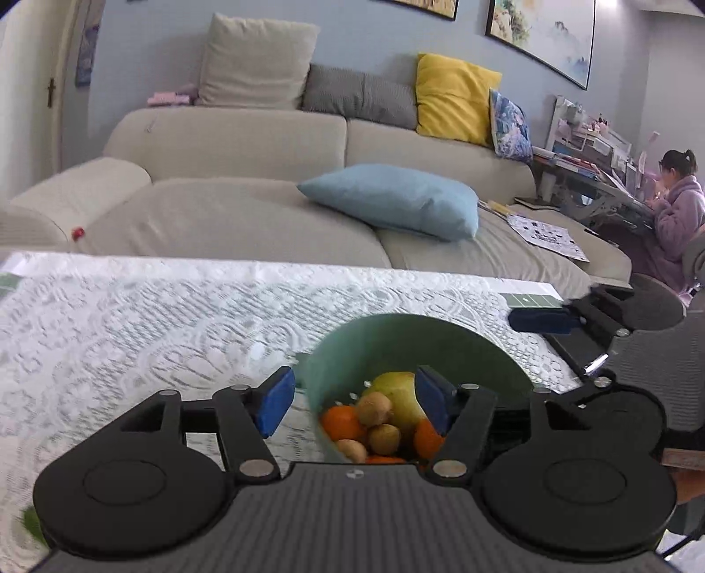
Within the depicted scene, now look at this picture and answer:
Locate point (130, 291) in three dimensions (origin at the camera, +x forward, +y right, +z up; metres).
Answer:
(0.393, -0.320, 0.004)

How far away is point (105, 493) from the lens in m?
0.038

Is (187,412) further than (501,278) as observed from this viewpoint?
No

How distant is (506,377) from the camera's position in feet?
0.901

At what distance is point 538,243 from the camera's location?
3.049 ft

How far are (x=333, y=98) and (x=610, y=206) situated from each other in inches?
51.01

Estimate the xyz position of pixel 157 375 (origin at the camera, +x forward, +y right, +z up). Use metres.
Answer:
(0.283, -0.199, -0.082)

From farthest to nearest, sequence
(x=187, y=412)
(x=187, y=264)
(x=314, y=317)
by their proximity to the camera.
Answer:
(x=187, y=264) > (x=314, y=317) > (x=187, y=412)

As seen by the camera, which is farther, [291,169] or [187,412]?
[291,169]

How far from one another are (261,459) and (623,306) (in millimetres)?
193

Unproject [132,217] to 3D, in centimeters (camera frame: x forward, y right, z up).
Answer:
(61.9, -51.0, 17.8)

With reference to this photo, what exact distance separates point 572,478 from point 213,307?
422 mm

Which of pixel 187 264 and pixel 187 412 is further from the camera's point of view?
pixel 187 264

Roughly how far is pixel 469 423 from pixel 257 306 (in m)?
0.378

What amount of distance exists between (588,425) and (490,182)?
4.850 ft

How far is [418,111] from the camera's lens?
1.211m

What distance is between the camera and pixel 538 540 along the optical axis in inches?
1.28

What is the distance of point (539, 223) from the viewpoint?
1056mm

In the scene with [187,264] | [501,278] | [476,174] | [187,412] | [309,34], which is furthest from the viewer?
[476,174]

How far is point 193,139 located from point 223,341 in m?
1.002

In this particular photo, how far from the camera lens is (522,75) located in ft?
4.125

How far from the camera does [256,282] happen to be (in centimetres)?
47.4

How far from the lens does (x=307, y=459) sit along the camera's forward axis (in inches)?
9.64
